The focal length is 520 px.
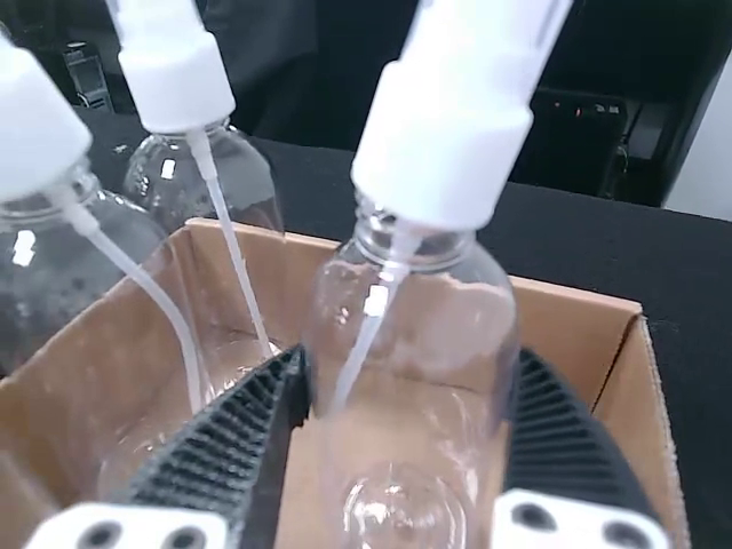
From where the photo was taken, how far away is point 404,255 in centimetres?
9.8

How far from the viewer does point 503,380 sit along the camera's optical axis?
11.1 cm

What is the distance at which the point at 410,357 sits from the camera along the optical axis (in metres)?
0.105

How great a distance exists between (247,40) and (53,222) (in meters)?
0.378

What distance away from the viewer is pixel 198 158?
12.3cm

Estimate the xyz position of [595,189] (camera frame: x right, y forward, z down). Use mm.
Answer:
(715, 1571, -249)

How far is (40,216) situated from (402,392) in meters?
0.079

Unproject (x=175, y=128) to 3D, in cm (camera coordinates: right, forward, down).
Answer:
(-4.1, 11.8, -3.2)

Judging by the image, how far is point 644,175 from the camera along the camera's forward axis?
63.14 inches

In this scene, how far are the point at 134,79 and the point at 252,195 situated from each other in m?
0.038

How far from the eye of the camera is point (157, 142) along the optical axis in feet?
0.409

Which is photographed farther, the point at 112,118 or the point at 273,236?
the point at 112,118

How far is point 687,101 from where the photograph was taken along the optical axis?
4.812 feet

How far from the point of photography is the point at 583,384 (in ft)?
0.537

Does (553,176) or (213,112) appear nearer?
(213,112)

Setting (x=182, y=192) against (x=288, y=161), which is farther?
(x=288, y=161)

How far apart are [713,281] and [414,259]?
19.7 cm
